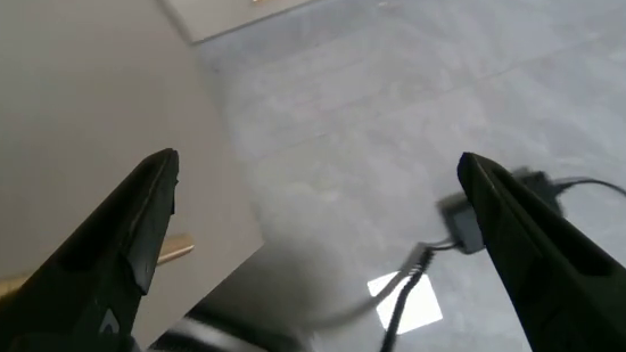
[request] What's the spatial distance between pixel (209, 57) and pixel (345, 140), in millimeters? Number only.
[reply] 335
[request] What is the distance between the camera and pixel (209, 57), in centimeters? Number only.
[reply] 77.8
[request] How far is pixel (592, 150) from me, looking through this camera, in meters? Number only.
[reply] 0.754
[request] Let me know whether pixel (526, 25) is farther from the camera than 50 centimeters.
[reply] Yep
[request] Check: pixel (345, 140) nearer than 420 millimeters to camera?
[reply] Nope
